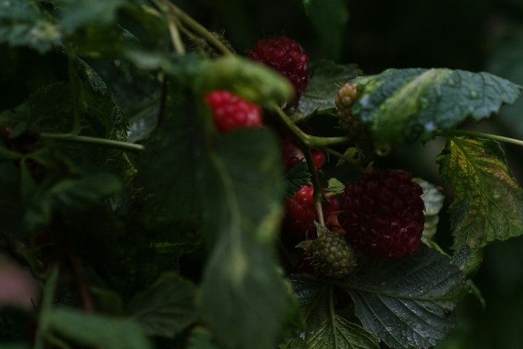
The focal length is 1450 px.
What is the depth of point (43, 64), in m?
0.413
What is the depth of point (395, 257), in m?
0.356
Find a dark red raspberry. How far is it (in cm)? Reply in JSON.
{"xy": [383, 214], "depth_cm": 34.3}
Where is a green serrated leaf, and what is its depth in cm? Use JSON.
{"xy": [244, 240], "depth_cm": 28.9}
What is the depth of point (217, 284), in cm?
28.8
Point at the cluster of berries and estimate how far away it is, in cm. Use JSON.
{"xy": [359, 203], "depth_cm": 34.7}
